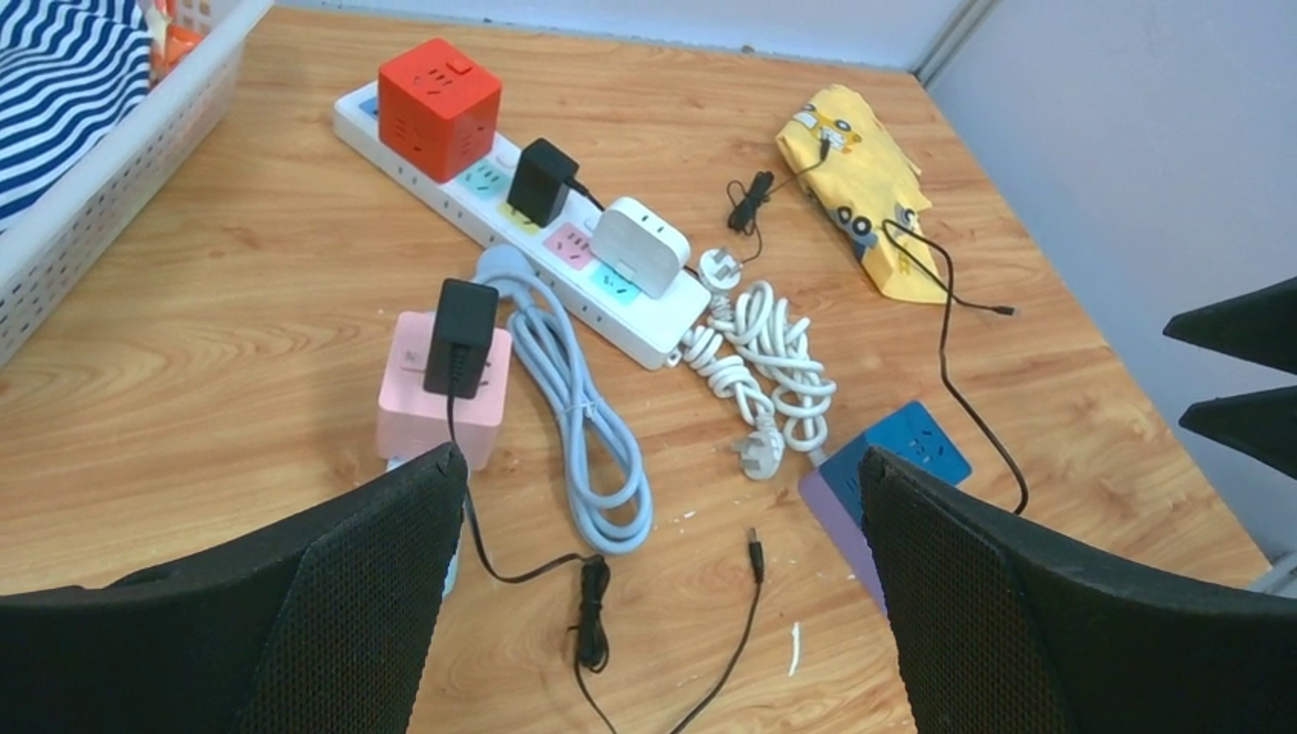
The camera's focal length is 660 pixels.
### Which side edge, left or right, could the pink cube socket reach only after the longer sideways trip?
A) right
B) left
A

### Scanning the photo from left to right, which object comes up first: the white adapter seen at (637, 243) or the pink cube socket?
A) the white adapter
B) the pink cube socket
B

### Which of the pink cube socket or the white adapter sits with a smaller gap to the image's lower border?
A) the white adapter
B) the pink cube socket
B

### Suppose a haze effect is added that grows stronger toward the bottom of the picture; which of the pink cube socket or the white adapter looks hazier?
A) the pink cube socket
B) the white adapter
A

